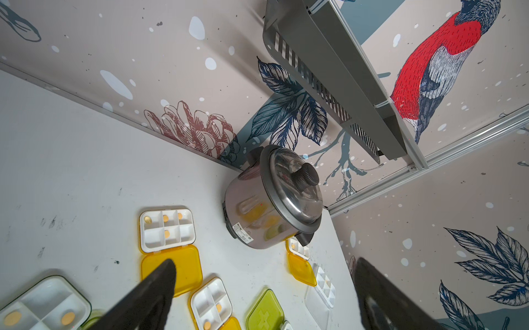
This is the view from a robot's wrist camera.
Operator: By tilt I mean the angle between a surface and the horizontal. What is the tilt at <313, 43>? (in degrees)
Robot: 71
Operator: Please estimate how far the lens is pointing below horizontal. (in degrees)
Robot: 31
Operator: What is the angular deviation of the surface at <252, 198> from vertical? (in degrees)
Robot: 3
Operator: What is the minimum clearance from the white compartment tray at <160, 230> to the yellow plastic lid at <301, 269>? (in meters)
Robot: 0.29
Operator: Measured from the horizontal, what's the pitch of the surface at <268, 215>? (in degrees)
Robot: 88
